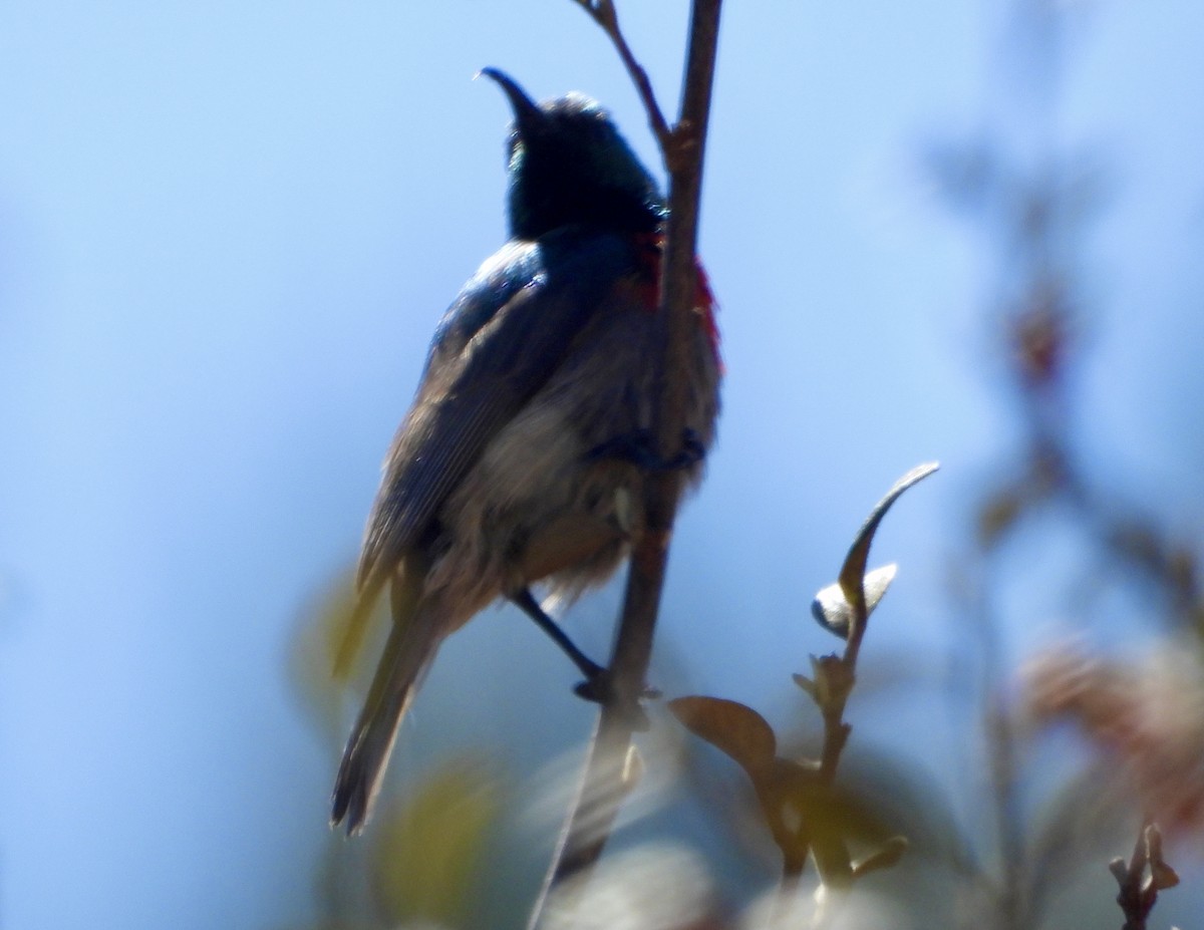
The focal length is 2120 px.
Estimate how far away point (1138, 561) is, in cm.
17.5
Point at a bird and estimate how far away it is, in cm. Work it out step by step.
Pixel: (530, 417)
Edges: (355, 833), (626, 145)
Span in pixels = sqrt((626 - 355)^2 + (833 - 145)^2) = 739 px
Real span: about 10.5 cm
Distance = focal length * real span / span in pixels = 2120 * 10.5 / 739 = 30.1 cm
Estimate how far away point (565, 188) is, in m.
0.349
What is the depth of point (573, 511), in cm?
29.5
